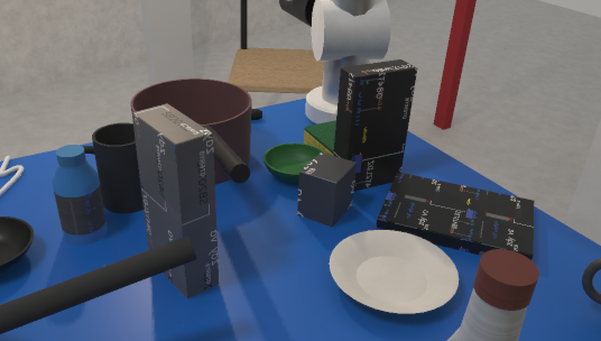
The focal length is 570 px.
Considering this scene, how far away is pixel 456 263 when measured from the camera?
0.67 m

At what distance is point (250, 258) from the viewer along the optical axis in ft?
2.16

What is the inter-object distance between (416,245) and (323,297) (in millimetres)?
138

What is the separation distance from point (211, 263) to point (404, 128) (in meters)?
0.34

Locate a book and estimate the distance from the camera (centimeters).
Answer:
[458, 215], 72.2 centimeters

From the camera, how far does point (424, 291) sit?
617 mm

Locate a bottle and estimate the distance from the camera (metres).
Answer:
(79, 197), 0.632 metres

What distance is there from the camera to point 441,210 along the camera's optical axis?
73.2cm

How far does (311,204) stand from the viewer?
718 mm

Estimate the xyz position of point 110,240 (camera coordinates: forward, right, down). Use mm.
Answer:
(674, -228, 84)

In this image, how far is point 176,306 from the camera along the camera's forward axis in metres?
0.58

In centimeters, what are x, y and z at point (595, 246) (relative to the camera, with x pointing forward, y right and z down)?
(71.0, 36.7, 9.4)

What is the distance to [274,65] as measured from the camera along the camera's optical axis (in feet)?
7.29

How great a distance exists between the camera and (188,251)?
0.47 m

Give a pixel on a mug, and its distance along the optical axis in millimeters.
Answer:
[117, 167], 689 millimeters
